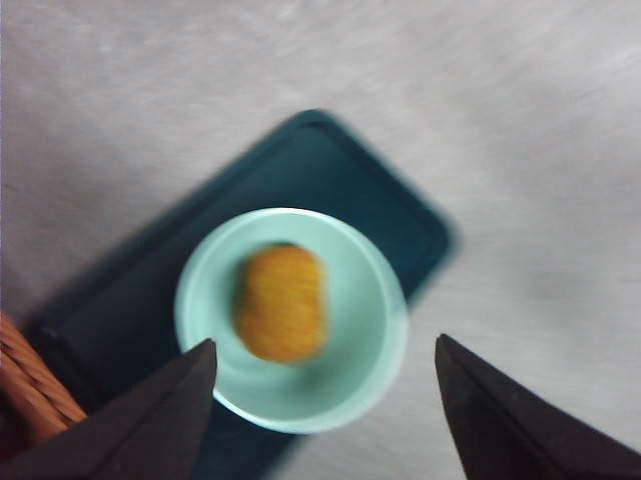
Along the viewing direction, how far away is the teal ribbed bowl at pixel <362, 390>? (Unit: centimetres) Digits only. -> 25.6
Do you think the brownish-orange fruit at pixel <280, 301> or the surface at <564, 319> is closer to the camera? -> brownish-orange fruit at pixel <280, 301>
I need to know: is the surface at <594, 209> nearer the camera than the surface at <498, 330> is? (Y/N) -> N
